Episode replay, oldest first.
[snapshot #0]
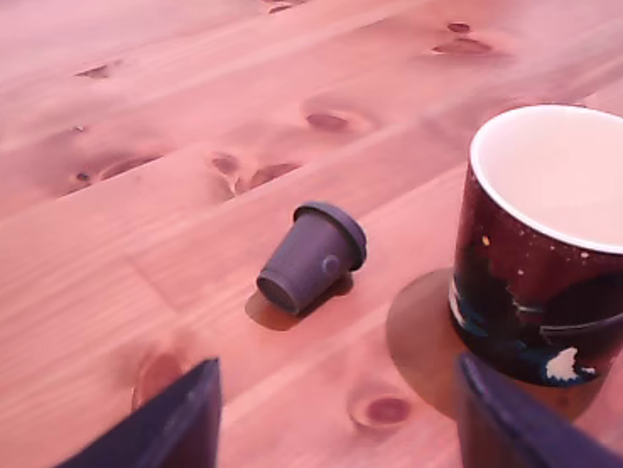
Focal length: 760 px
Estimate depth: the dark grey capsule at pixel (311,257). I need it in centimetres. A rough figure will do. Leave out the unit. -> 30
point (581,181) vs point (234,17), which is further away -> point (234,17)
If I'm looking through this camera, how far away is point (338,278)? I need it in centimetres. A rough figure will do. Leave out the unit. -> 32
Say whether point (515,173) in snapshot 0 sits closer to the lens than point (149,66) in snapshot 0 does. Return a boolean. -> true
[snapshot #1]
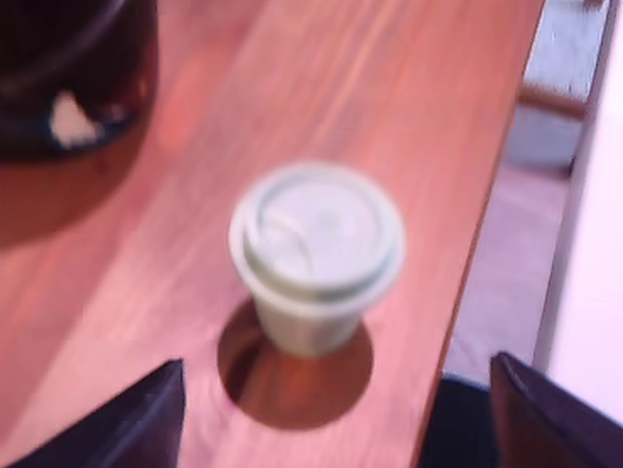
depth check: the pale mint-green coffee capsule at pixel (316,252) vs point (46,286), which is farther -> point (46,286)
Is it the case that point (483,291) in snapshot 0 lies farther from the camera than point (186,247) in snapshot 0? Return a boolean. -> false
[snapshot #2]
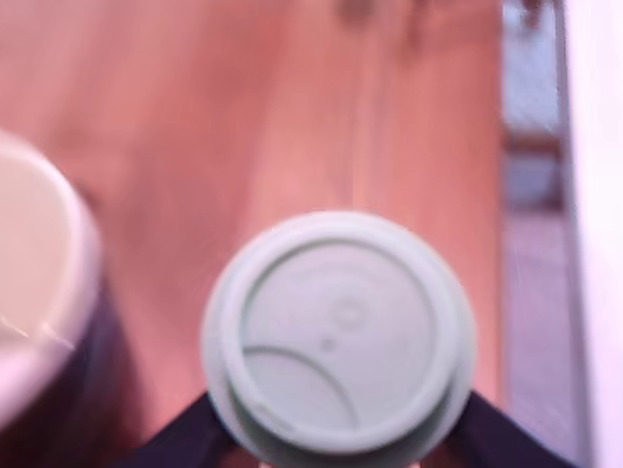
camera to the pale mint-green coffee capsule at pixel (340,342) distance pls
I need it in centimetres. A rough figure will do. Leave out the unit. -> 10
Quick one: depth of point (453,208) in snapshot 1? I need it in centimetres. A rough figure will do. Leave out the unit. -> 21
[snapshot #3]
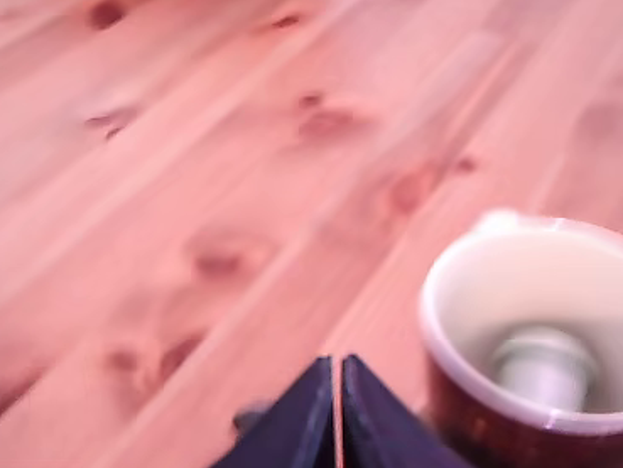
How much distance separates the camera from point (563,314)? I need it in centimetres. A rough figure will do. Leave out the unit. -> 28
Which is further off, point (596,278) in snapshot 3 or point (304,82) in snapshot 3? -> point (304,82) in snapshot 3
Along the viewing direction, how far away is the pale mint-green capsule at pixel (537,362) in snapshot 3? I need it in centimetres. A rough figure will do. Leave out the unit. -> 27
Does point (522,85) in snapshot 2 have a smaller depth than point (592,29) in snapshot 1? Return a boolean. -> true
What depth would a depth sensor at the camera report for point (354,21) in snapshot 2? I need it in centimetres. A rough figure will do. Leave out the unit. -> 31
